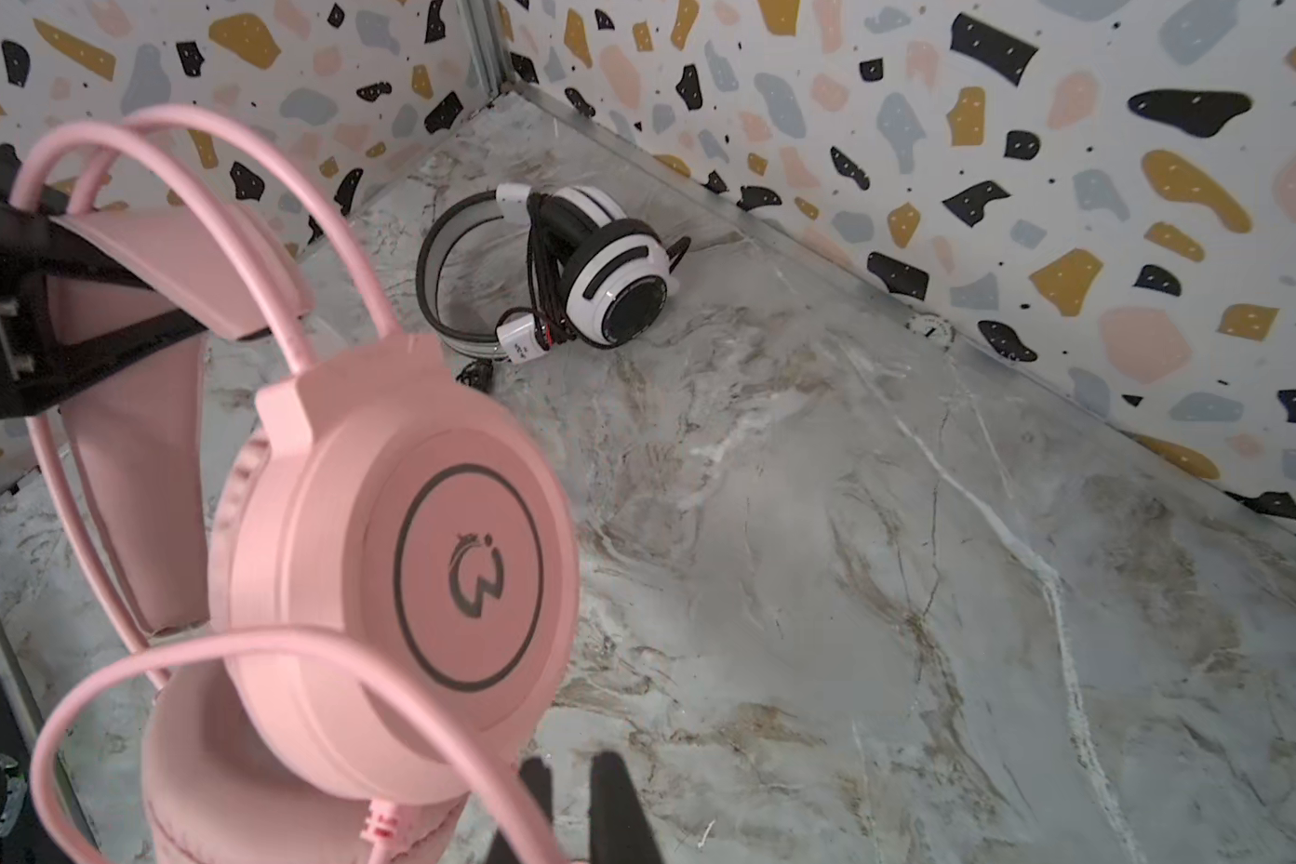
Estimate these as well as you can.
Q1. Tell me which of the pink headset and the earcup @ (260, 844) sits nearer to the lens.
A1. The pink headset.

Q2. Width of the white-and-black headphones please.
A2. About 12.5cm.

Q3. please estimate depth for the white-and-black headphones
A3. About 48.9cm.

